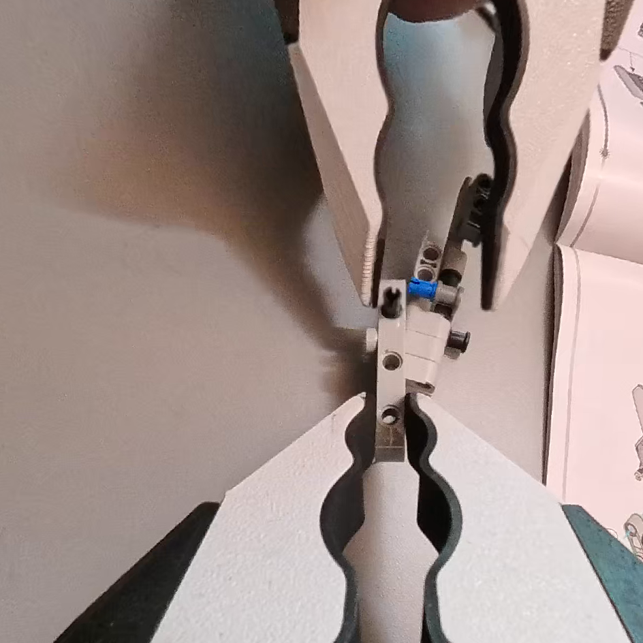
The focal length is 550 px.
Give me the range from the camera to pixel 638,145. Answer in m. Answer: 0.212 m
Would pixel 568,466 be more than 0.1 m from the camera in this shot? Answer: Yes
What's the camera depth reading for pixel 76,139? Answer in m. Answer: 0.213 m
Guess how far pixel 567,544 is from the lens. Answer in m. Answer: 0.076 m
i need the depth for pixel 234,368
Answer in m. Answer: 0.180 m
From the viewpoint of this shot, is pixel 105,308 under 0.09 m away? Answer: No
distance camera pixel 124,336
Answer in m. Answer: 0.182 m
Calculate the distance from pixel 105,308 to pixel 76,139. Answer in m. Answer: 0.062 m
